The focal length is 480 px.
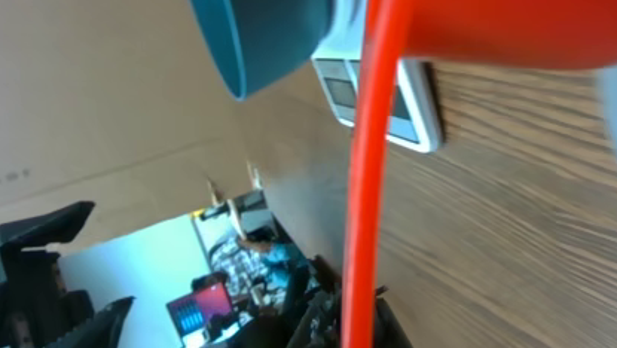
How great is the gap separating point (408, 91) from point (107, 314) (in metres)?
0.309

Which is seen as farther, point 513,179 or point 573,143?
point 513,179

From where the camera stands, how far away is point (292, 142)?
27.56 inches

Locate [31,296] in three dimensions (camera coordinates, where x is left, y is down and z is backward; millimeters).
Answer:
(236, 105, -447)

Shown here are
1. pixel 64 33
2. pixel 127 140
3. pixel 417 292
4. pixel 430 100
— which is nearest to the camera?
pixel 430 100

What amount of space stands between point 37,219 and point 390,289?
339 mm

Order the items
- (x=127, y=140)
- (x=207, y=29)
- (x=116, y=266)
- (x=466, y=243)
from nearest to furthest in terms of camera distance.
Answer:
(x=466, y=243)
(x=207, y=29)
(x=127, y=140)
(x=116, y=266)

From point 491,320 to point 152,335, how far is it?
145.56 inches

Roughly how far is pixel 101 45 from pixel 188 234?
293.0 cm

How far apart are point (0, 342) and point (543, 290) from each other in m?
0.426

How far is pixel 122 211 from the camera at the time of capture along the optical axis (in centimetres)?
110.8

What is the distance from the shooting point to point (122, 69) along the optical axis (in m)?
1.032

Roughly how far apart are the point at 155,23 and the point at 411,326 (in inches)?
32.76

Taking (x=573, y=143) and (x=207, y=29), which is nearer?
(x=573, y=143)

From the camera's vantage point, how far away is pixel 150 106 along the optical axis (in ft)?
3.505

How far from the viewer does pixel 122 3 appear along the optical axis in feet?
3.272

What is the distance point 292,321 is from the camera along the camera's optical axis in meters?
0.656

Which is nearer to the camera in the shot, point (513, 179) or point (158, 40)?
point (513, 179)

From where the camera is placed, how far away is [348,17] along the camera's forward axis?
0.285 meters

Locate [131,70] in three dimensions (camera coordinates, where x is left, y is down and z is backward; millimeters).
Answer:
(366, -217, -1038)

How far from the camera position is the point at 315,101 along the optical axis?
1.728 feet

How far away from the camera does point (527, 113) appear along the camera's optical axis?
0.214 m

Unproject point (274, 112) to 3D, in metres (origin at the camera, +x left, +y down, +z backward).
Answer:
(0.051, -0.096, -0.750)
